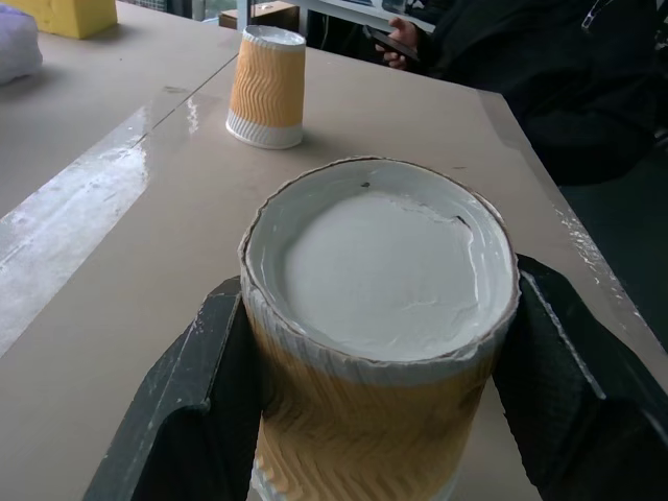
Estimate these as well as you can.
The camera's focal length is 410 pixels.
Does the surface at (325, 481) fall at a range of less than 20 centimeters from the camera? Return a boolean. True
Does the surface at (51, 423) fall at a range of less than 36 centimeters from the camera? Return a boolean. True
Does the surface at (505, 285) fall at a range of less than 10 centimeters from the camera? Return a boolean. True
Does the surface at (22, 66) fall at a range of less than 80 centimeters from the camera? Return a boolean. True
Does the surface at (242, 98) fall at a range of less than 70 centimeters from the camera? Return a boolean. True
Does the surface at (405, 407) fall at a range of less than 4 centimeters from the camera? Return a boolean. False
